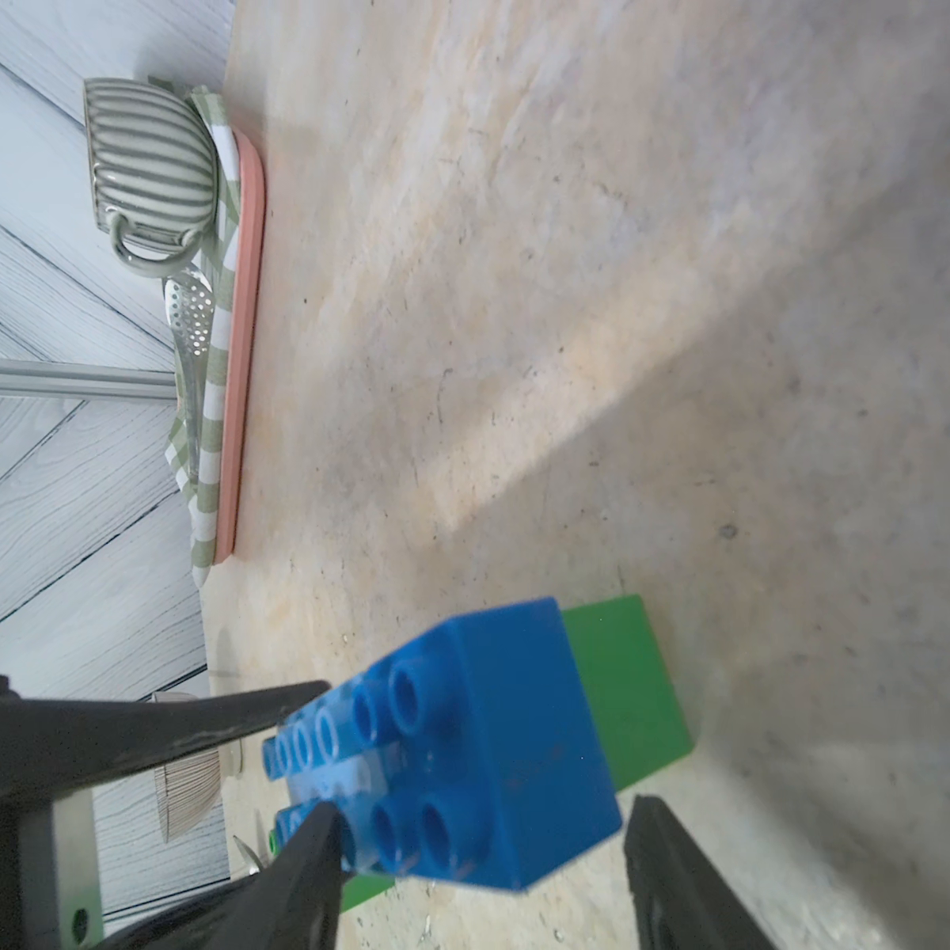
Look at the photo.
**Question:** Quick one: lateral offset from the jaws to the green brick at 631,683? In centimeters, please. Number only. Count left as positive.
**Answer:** -2.6

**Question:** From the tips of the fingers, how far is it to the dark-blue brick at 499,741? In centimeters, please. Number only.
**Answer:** 3.3

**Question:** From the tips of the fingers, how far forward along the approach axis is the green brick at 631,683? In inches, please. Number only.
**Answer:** 0.6

